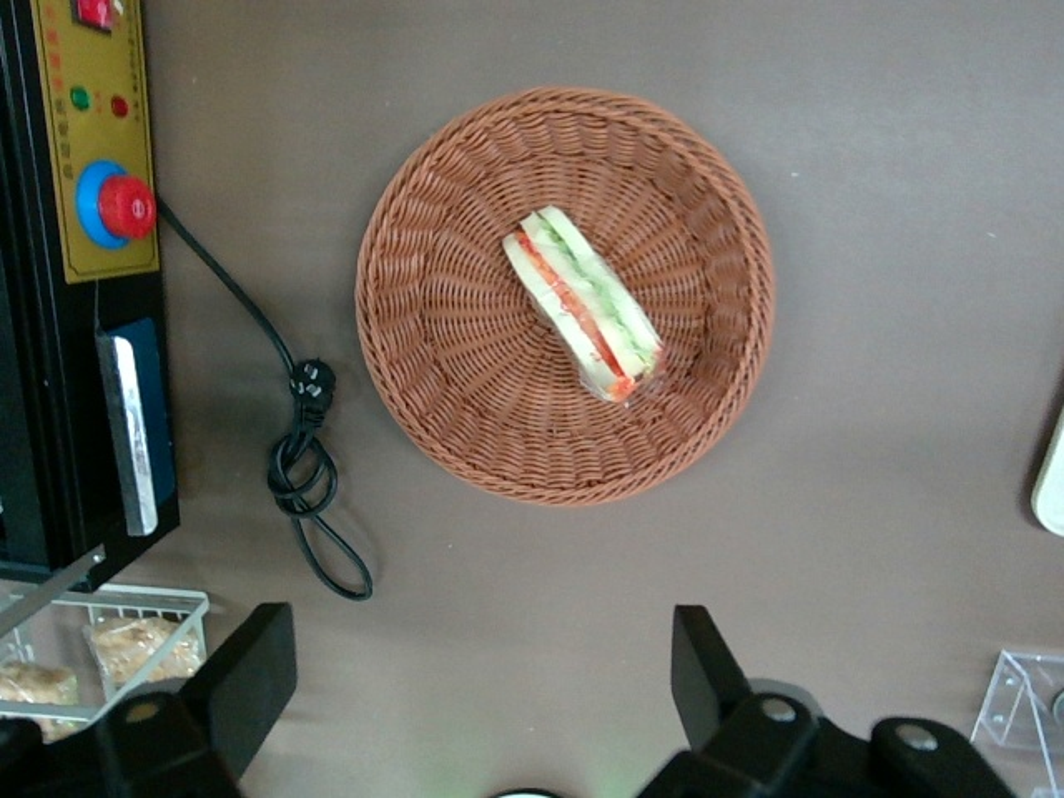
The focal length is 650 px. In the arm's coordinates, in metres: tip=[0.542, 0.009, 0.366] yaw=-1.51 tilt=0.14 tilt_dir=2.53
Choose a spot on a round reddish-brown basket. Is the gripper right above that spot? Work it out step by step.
Round reddish-brown basket: at (474, 374)
Going straight down, the gripper lands at: (558, 351)
Error right in the image ≈ -0.066 m
Error up in the image ≈ -0.021 m
Image right, in the arm's axes = (cos(yaw), sin(yaw)) = (cos(-1.51), sin(-1.51)) = (0.061, -0.998)
Image up, in the arm's axes = (-sin(yaw), cos(yaw)) = (0.998, 0.061)
Move = error right × image right + error up × image up = -0.066 × (0.061, -0.998) + (-0.021) × (0.998, 0.061) = (-0.025, 0.065) m
Goal = tip + move = (0.542, 0.009) + (-0.025, 0.065) = (0.517, 0.074) m
Length of the move = √((-0.025)² + 0.065²) = 0.070 m
Lined up (within 0.02 m)? 0.070 ≥ 0.02, so no
